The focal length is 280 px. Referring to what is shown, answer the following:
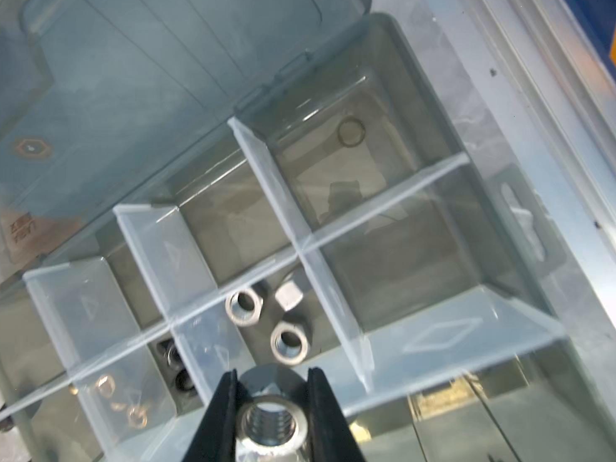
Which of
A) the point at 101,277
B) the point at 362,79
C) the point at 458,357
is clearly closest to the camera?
the point at 458,357

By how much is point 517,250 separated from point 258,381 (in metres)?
0.11

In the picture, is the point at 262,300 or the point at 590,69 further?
the point at 590,69

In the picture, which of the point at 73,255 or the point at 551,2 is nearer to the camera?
the point at 73,255

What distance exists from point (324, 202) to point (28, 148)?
0.777 ft

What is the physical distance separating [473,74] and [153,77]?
7.87 inches

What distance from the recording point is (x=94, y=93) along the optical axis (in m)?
0.18

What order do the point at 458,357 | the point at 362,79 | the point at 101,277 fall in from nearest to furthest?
1. the point at 458,357
2. the point at 362,79
3. the point at 101,277

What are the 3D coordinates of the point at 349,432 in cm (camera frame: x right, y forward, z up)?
(0.9, 7.0, -4.5)

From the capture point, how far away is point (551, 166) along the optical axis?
0.578 ft

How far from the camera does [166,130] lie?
181mm

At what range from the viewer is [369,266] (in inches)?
6.86

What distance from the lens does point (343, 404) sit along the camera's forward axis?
4.93 inches

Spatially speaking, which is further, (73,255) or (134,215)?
(73,255)

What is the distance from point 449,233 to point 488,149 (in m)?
0.05

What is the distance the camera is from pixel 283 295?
0.16 metres

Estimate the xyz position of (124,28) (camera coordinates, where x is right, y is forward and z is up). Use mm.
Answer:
(-127, 177, 131)

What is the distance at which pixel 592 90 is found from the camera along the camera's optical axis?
0.651 feet

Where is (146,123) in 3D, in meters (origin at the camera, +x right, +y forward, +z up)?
(-0.113, 0.182, 0.070)

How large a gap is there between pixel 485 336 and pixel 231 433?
0.351 feet

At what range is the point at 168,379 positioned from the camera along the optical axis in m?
0.20

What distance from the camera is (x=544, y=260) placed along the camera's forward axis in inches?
4.89

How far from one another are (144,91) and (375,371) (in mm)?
213
